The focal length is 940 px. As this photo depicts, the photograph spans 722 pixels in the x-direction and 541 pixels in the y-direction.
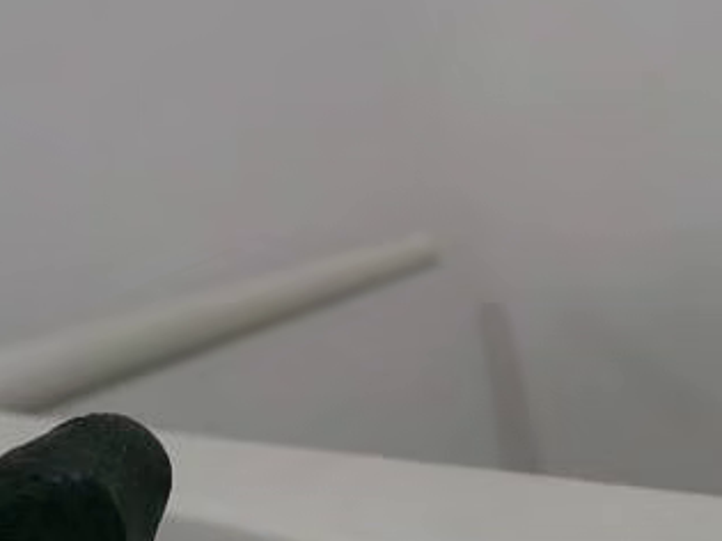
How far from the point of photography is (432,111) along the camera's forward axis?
0.823 metres

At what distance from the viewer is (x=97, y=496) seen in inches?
3.14

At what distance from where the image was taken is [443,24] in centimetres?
82.4

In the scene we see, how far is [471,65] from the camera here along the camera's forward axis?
2.696 feet

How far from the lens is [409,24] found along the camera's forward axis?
826 mm

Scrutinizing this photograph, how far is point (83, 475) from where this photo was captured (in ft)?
0.263

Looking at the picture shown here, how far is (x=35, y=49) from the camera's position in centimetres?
85.4
